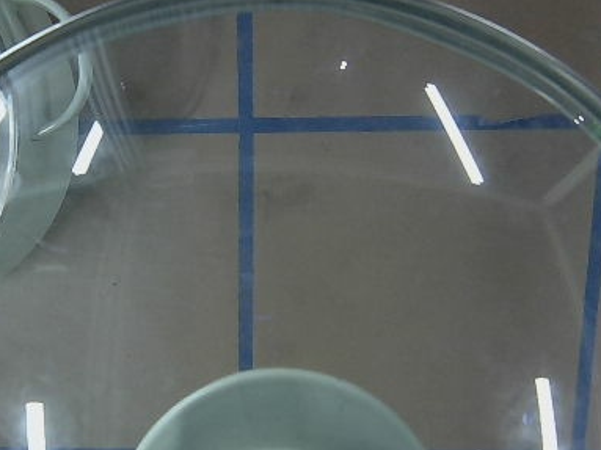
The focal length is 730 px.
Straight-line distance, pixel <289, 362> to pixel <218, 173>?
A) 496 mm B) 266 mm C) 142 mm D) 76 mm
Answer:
C) 142 mm
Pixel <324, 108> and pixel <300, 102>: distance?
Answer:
16 mm
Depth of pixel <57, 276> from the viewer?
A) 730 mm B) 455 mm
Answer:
B) 455 mm
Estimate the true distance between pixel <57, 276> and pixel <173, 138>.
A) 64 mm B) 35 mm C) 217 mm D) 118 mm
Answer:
D) 118 mm
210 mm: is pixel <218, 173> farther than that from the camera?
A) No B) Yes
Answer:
B) Yes
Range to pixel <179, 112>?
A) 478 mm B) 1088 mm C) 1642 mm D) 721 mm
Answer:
A) 478 mm
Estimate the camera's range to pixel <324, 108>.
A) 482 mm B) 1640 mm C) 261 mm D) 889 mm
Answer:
A) 482 mm
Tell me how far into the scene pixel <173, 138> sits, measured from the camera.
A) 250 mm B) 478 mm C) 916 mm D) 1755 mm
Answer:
B) 478 mm
